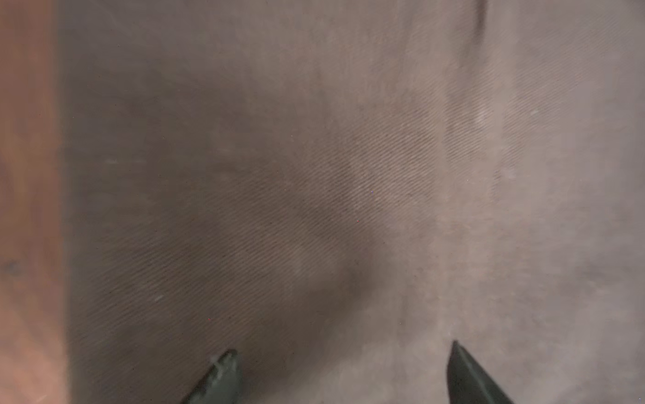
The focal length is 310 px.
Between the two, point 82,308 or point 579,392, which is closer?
point 82,308

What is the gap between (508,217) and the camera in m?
0.140

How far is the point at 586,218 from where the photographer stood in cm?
14.9

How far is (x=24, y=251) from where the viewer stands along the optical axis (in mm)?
116

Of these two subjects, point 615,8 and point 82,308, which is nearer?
point 82,308

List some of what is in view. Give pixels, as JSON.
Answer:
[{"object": "flat cloth", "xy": [390, 136]}]

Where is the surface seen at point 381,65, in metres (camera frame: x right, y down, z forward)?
(0.023, -0.050, 0.116)

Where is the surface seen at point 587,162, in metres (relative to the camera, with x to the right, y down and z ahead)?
(0.135, -0.019, 0.145)

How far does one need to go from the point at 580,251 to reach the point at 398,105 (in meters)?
0.122

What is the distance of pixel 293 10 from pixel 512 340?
0.167 metres

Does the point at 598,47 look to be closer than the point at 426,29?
No

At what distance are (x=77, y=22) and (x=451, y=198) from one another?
154 mm

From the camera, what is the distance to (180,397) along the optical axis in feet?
0.427

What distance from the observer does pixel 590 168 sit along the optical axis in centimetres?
14.6

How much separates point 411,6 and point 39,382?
18.7cm

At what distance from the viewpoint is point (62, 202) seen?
117 millimetres

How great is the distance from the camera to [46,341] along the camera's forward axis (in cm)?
12.1

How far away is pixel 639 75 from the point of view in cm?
14.5
